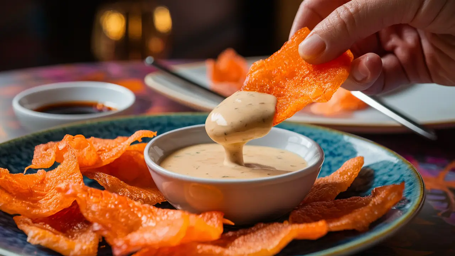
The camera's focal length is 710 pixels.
The chip held in hand at pixel (296, 77) has a width of 3.8 centimeters.
End to end, the salmon skin chip at pixel (86, 150) spans about 7.2 centimeters.
From one end to the other, the small white sauce dish at pixel (234, 190) is roughly 7.9 centimeters.
The length of the orange crispy chip at pixel (141, 222) is about 7.4 centimeters.
Ranking the small white sauce dish at pixel (234, 190) and the chip held in hand at pixel (296, 77) by depth, the farther comes out as the chip held in hand.
